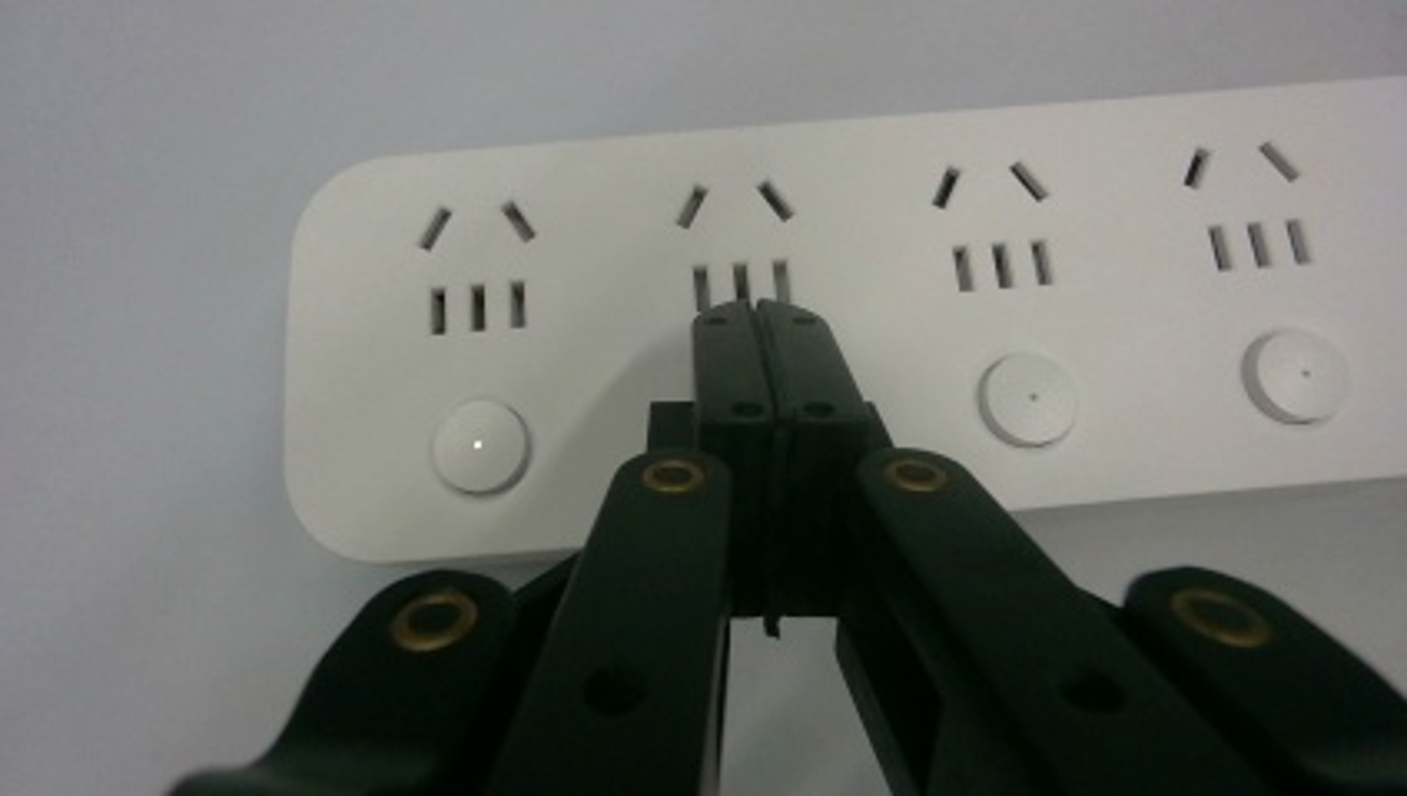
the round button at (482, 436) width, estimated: 0.6 inches.
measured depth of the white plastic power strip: 4.5 inches.
